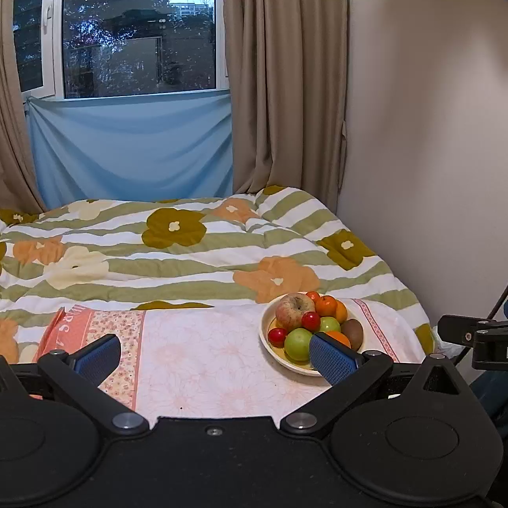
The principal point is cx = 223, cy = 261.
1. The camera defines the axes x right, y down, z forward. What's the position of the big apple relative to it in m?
(0.134, 0.073, 0.482)
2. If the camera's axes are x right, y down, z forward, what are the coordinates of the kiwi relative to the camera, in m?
(0.239, 0.104, 0.464)
